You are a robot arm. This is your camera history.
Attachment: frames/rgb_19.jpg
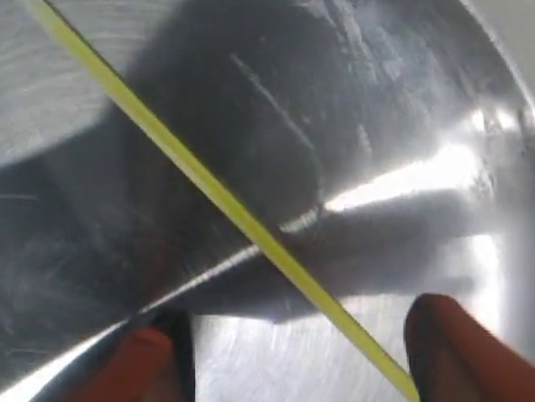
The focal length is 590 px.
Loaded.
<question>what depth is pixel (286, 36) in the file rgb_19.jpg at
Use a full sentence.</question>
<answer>From where the picture was taken, pixel (286, 36) in the file rgb_19.jpg is about 17.2 cm away.</answer>
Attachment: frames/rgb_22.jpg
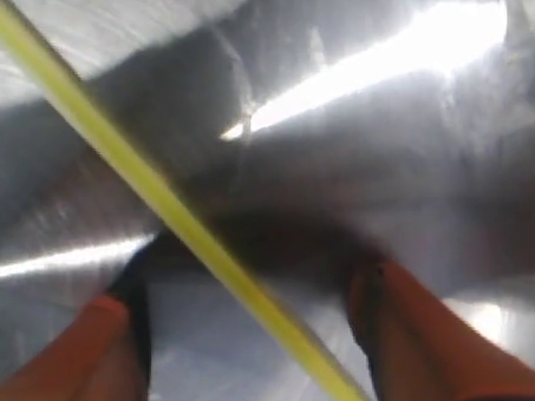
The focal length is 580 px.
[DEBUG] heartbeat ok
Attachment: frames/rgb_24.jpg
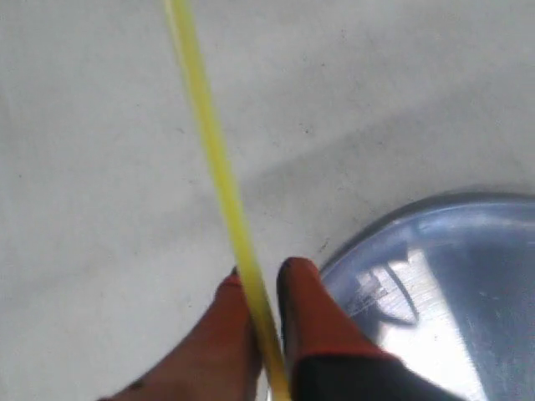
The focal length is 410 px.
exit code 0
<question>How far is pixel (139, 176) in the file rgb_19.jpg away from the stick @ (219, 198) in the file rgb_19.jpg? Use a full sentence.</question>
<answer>The real-world distance between pixel (139, 176) in the file rgb_19.jpg and the stick @ (219, 198) in the file rgb_19.jpg is approximately 2.4 cm.</answer>
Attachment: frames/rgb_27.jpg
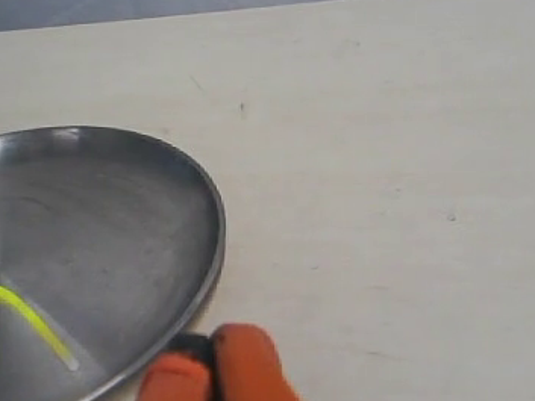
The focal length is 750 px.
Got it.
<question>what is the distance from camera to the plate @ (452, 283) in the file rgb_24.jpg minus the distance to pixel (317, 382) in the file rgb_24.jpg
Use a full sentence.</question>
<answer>How much farther the plate @ (452, 283) in the file rgb_24.jpg is than pixel (317, 382) in the file rgb_24.jpg from the camera: 18.7 cm.</answer>
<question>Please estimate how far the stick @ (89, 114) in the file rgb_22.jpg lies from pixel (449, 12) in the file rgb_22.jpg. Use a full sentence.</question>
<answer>Taking depth into account, the stick @ (89, 114) in the file rgb_22.jpg and pixel (449, 12) in the file rgb_22.jpg are 7.0 cm apart.</answer>
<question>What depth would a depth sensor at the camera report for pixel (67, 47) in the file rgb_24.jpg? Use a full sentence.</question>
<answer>From the lens, pixel (67, 47) in the file rgb_24.jpg is about 34.8 cm away.</answer>
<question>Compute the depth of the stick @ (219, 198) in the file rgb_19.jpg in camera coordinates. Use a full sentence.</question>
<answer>The z-distance from the camera to the stick @ (219, 198) in the file rgb_19.jpg is 17.5 cm.</answer>
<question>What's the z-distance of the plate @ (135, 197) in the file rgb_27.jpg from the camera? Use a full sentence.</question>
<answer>From the lens, the plate @ (135, 197) in the file rgb_27.jpg is about 45.7 cm away.</answer>
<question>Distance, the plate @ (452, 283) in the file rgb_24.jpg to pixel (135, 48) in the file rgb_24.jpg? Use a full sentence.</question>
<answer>The vector from the plate @ (452, 283) in the file rgb_24.jpg to pixel (135, 48) in the file rgb_24.jpg has a length of 28.8 cm.</answer>
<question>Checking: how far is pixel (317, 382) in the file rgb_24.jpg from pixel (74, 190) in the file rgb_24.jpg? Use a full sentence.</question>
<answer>The distance separating pixel (317, 382) in the file rgb_24.jpg and pixel (74, 190) in the file rgb_24.jpg is roughly 30.1 cm.</answer>
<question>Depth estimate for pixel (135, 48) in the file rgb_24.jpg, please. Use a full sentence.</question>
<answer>Looking through the camera, pixel (135, 48) in the file rgb_24.jpg is about 33.5 cm away.</answer>
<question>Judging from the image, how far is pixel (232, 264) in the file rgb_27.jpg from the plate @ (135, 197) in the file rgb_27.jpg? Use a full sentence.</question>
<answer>Pixel (232, 264) in the file rgb_27.jpg and the plate @ (135, 197) in the file rgb_27.jpg are 8.9 cm apart.</answer>
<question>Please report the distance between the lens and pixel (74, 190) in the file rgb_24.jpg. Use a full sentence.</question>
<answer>Pixel (74, 190) in the file rgb_24.jpg lies at roughly 31.9 cm from the camera.</answer>
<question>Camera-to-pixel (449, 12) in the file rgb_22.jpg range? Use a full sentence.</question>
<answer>The z-distance from the camera to pixel (449, 12) in the file rgb_22.jpg is 10.8 cm.</answer>
